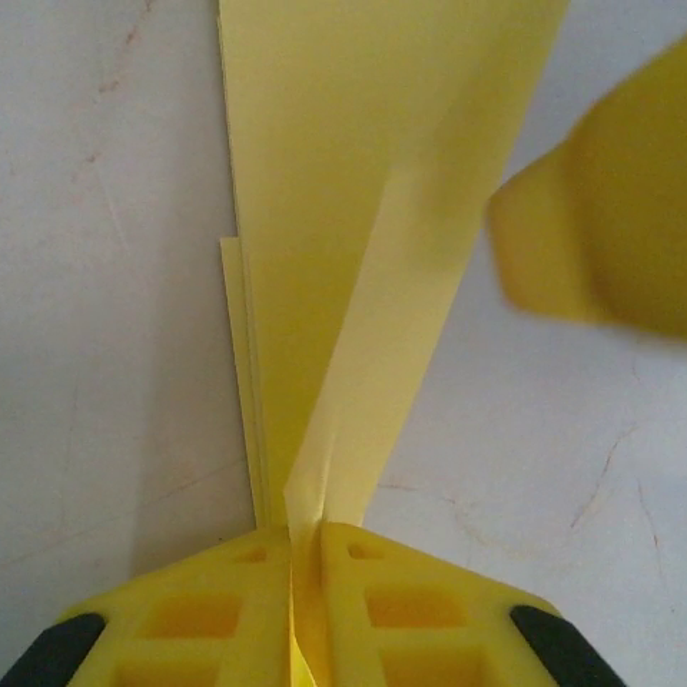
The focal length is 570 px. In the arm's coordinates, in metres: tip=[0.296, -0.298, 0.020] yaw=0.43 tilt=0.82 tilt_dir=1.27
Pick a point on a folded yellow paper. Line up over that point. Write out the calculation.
Folded yellow paper: at (361, 215)
Where the gripper would land: (293, 547)
Error right in the picture ≈ 0.015 m
Error up in the picture ≈ 0.060 m
Picture right, in the arm's axes = (cos(yaw), sin(yaw)) = (cos(0.43), sin(0.43)) = (0.909, 0.417)
Picture up, in the arm's axes = (-sin(yaw), cos(yaw)) = (-0.417, 0.909)
Move = error right × picture right + error up × picture up = 0.015 × (0.909, 0.417) + 0.060 × (-0.417, 0.909) = (-0.011, 0.061) m
New position = tip + move = (0.296, -0.298) + (-0.011, 0.061) = (0.285, -0.237) m
Distance to move = √((-0.011)² + 0.061²) = 0.062 m
Already lined up (within 0.02 m)? 0.062 ≥ 0.02, so no
